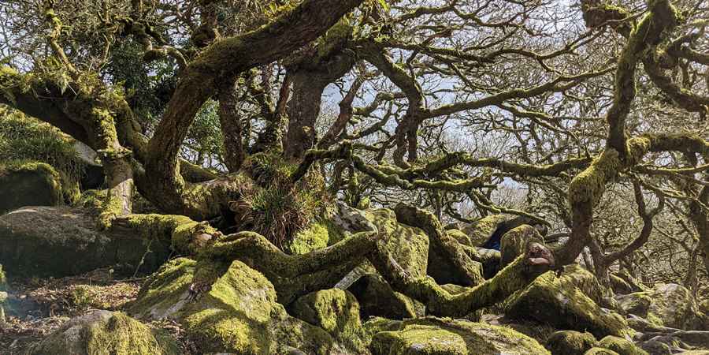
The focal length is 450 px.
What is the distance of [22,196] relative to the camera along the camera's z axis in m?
8.73

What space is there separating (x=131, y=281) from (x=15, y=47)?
381 centimetres

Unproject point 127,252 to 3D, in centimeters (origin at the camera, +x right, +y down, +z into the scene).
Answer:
(-397, 131, 792)

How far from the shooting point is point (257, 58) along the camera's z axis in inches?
197

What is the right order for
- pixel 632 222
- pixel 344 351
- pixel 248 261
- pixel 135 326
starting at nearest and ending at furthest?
pixel 135 326
pixel 248 261
pixel 344 351
pixel 632 222

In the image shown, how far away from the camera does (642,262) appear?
603 inches

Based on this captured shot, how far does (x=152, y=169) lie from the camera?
20.6ft

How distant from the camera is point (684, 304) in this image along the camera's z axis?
9.91m

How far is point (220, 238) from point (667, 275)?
49.2 feet

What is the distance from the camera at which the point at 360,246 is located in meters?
5.00

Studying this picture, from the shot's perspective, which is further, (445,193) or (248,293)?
(445,193)

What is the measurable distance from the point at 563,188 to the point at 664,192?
4245 millimetres

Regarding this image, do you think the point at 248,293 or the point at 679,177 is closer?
the point at 248,293

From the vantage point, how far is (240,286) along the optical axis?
17.3 feet

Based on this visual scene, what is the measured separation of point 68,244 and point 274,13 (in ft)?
16.8

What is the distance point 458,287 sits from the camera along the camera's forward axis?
7.76m

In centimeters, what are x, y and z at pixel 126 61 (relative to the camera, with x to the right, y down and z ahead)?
(-534, -270, 1062)

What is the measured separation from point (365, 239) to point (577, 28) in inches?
264

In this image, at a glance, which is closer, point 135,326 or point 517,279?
point 135,326

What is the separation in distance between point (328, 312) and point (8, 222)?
5.30m

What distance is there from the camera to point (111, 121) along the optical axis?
273 inches

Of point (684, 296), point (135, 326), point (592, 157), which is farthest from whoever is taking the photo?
point (684, 296)

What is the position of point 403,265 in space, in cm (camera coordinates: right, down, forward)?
(88, 157, 809)
